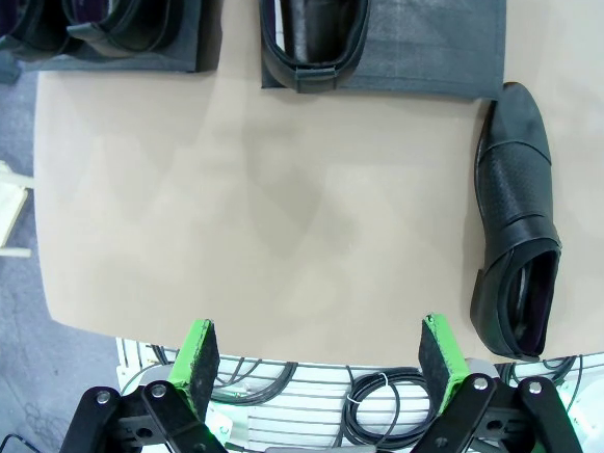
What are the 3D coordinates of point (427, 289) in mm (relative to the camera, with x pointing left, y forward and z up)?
(-135, 384, -68)

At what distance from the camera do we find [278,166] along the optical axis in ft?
1.209

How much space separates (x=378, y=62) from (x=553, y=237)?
0.701ft

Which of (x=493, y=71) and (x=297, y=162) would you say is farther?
(x=297, y=162)

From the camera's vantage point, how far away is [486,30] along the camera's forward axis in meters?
0.263

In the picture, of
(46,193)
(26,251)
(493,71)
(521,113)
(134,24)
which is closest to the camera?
(134,24)

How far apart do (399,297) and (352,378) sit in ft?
0.803

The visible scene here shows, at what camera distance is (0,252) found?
1.215 m

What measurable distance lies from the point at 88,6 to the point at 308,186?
258 mm

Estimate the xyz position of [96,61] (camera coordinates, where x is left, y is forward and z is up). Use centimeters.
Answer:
(19.7, 29.7, 15.6)

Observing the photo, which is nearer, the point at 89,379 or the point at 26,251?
the point at 26,251

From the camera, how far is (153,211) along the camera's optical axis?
385 millimetres

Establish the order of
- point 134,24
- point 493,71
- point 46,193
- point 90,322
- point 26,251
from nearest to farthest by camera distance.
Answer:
1. point 134,24
2. point 493,71
3. point 46,193
4. point 90,322
5. point 26,251

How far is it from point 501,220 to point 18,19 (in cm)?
44.3

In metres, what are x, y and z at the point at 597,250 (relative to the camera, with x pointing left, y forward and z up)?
(-0.367, 0.364, -0.032)

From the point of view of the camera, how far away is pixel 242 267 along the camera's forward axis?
39.1 cm

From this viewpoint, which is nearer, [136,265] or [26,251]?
[136,265]

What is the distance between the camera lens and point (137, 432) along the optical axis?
89 millimetres

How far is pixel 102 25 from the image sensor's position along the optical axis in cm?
19.8

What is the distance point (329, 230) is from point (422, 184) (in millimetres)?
106

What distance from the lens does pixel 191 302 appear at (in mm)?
402

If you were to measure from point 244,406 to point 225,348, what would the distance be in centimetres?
22.3

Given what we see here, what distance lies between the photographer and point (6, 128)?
50.25 inches
